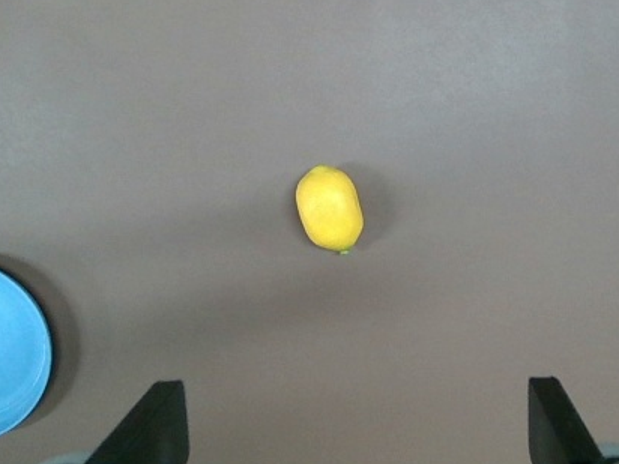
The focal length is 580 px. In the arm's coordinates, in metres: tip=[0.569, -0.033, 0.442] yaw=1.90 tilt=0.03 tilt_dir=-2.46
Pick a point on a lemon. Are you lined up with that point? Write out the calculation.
Lemon: at (328, 206)
Spot straight below the gripper: (387, 195)
Offset right in the image ≈ -0.055 m
Offset up in the image ≈ -0.002 m
Image right, in the arm's axes = (cos(yaw), sin(yaw)) = (cos(1.90), sin(1.90)) = (-0.323, 0.946)
Image up, in the arm's axes = (-sin(yaw), cos(yaw)) = (-0.946, -0.323)
Move = offset right × image right + offset up × image up = -0.055 × (-0.323, 0.946) + (-0.002) × (-0.946, -0.323) = (0.020, -0.051) m
Target = tip + move = (0.569, -0.033) + (0.020, -0.051) = (0.589, -0.084) m
Length of the move = √(0.020² + (-0.051)²) = 0.055 m
Lined up (within 0.02 m)? 0.055 ≥ 0.02, so no
